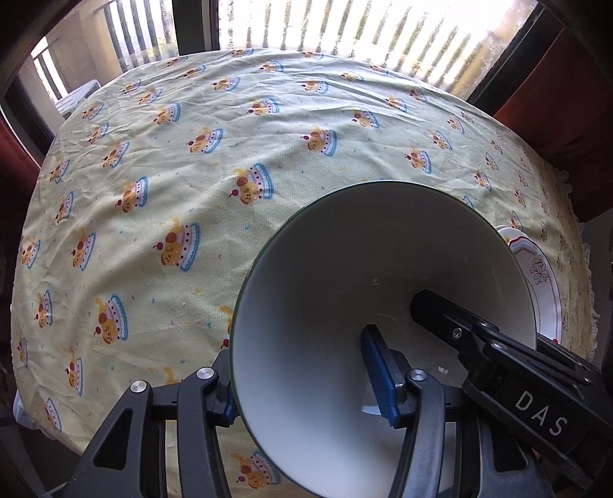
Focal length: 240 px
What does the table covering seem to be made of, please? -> Thin fabric
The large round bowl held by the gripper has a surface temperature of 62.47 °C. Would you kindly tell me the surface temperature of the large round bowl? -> The surface temperature of the large round bowl is 62.47 °C.
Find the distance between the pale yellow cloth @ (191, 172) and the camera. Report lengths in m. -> 0.178
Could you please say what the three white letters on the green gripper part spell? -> The letters spell DAS, but the gripper part they are on is black, not green.
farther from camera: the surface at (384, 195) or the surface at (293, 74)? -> surface at (293, 74)
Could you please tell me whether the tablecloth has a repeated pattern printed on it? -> Yes, the tablecloth has a repeated pattern printed across it.
